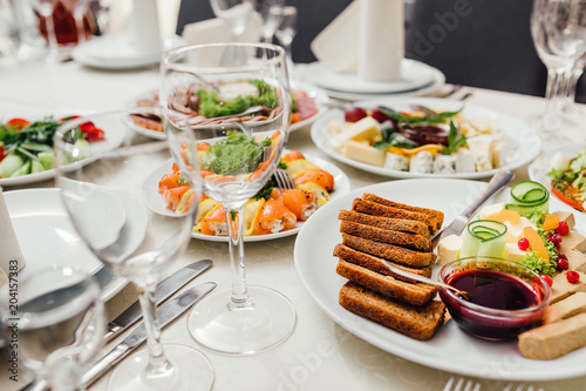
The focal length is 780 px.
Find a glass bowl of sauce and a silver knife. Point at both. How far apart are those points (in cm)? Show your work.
Glass bowl of sauce: at (493, 296), depth ≈ 55.7 cm
Silver knife: at (159, 297), depth ≈ 59.0 cm
Difference across the image ≈ 24.4 cm
Depth difference = 59.0 - 55.7 = 3.3 cm
Total distance = √(difference across the image² + depth difference²) = √(24.4² + 3.3²) = 24.6 cm
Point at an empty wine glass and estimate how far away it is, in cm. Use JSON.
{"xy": [232, 173], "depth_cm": 52.2}
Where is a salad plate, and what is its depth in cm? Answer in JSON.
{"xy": [505, 126], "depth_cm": 89.6}
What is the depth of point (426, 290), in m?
0.543
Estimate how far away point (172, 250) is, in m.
0.490
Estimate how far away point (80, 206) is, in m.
0.478
